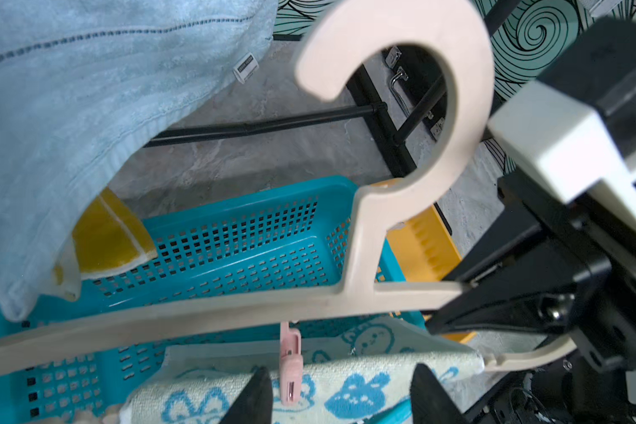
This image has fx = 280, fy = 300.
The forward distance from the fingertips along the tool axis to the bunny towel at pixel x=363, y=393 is 0.06 metres.
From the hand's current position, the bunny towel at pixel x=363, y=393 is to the right.
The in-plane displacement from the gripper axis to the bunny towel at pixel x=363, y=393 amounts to 0.02 metres to the right and 0.11 metres down.
